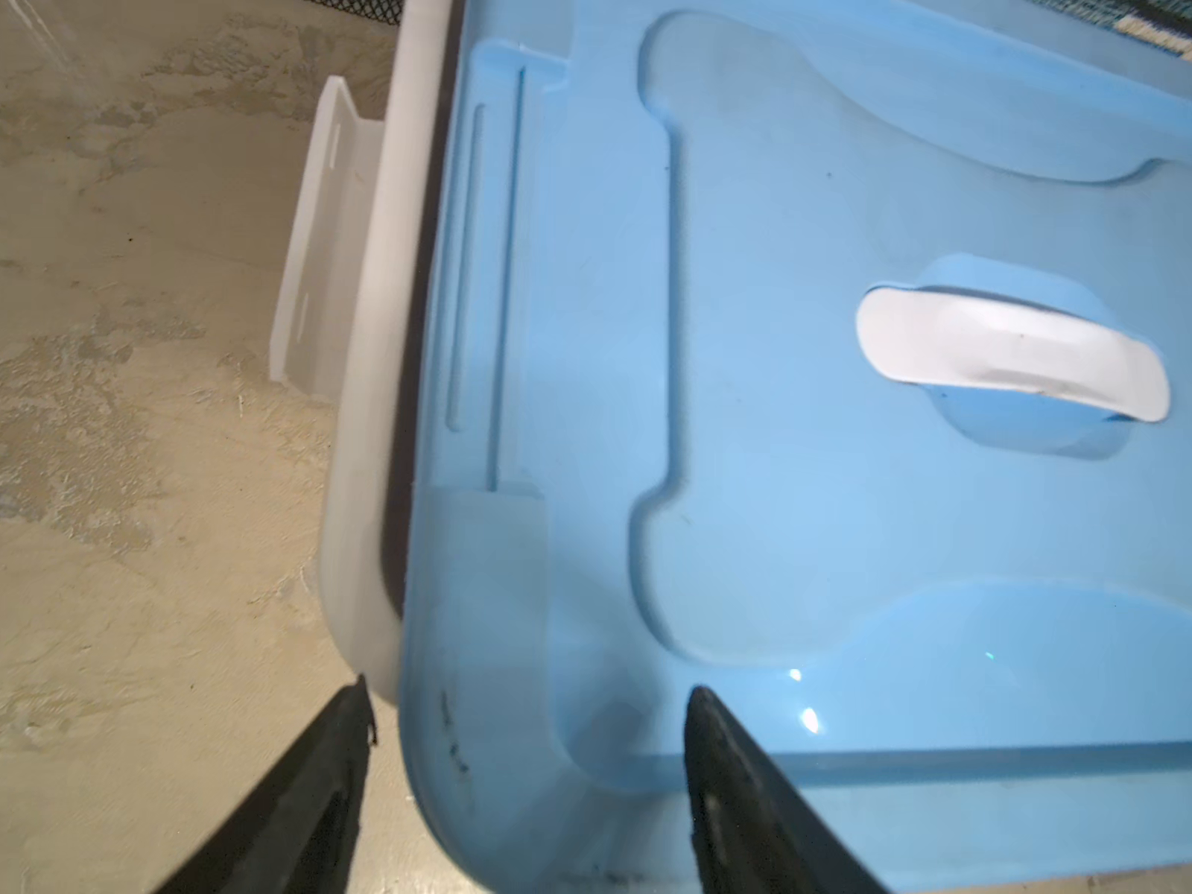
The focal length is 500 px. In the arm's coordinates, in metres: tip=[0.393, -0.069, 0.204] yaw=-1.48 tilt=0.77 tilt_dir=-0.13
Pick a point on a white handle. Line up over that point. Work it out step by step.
White handle: pixel (930, 337)
Going straight down, the gripper lands at: (522, 720)
Gap right in the picture ≈ 0.126 m
Gap up in the picture ≈ 0.088 m
Picture right, in the arm's axes = (cos(yaw), sin(yaw)) = (cos(-1.48), sin(-1.48)) = (0.091, -0.996)
Picture up, in the arm's axes = (-sin(yaw), cos(yaw)) = (0.996, 0.091)
Move = gap right × picture right + gap up × picture up = 0.126 × (0.091, -0.996) + 0.088 × (0.996, 0.091) = (0.099, -0.117) m
Goal = tip + move = (0.393, -0.069) + (0.099, -0.117) = (0.492, -0.186) m
Length of the move = √(0.099² + (-0.117)²) = 0.153 m
Already lined up (within 0.02 m)? 0.153 ≥ 0.02, so no
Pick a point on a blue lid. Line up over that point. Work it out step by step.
Blue lid: pixel (955, 582)
Going straight down, the gripper lands at: (522, 720)
Gap right in the picture ≈ 0.113 m
Gap up in the picture ≈ 0.022 m
Picture right, in the arm's axes = (cos(yaw), sin(yaw)) = (cos(-1.48), sin(-1.48)) = (0.091, -0.996)
Picture up, in the arm's axes = (-sin(yaw), cos(yaw)) = (0.996, 0.091)
Move = gap right × picture right + gap up × picture up = 0.113 × (0.091, -0.996) + 0.022 × (0.996, 0.091) = (0.032, -0.111) m
Goal = tip + move = (0.393, -0.069) + (0.032, -0.111) = (0.425, -0.180) m
Length of the move = √(0.032² + (-0.111)²) = 0.116 m
Already lined up (within 0.02 m)? 0.116 ≥ 0.02, so no
